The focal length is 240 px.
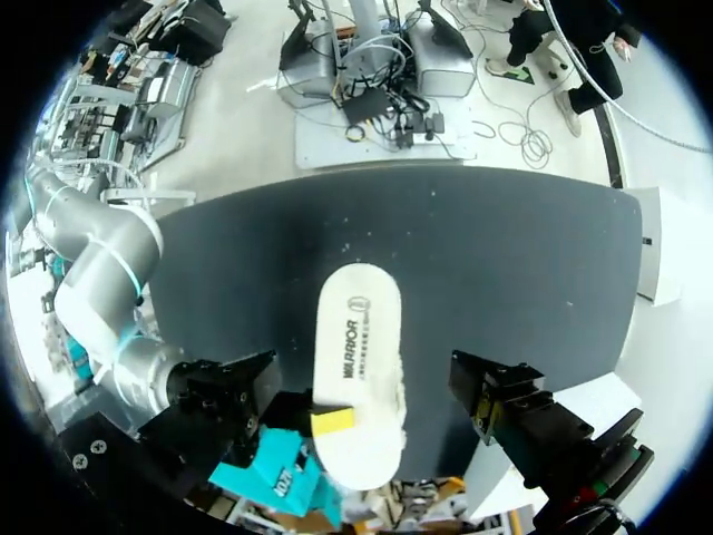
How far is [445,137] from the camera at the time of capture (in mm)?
805

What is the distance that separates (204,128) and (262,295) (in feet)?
4.849

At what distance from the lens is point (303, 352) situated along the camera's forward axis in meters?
0.373

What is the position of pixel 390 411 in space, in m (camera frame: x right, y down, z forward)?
(0.024, 0.121, 0.182)

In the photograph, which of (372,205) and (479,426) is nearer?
(479,426)

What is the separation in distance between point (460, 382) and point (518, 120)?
4.129ft

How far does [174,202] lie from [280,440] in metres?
1.411

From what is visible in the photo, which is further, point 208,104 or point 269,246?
point 208,104

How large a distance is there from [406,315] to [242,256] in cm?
27.9

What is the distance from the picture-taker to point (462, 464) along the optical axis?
391 millimetres

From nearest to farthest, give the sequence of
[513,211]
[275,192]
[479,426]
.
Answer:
[479,426] < [513,211] < [275,192]

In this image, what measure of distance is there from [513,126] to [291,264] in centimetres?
115.4

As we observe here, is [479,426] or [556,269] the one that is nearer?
[479,426]

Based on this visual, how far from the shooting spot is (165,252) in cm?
39.4

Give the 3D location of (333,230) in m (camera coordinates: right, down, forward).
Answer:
(-0.041, -0.061, 0.323)

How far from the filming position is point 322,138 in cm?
90.5

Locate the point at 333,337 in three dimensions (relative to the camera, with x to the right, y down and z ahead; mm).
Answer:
(-24, 51, 183)

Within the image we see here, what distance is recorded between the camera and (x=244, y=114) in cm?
99.7

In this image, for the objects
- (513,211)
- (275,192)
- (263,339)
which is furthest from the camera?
(263,339)

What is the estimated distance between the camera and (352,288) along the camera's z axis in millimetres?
182

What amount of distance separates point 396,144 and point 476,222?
2.358 ft

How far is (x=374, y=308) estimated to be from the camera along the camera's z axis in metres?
0.181

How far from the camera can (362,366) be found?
0.183 metres
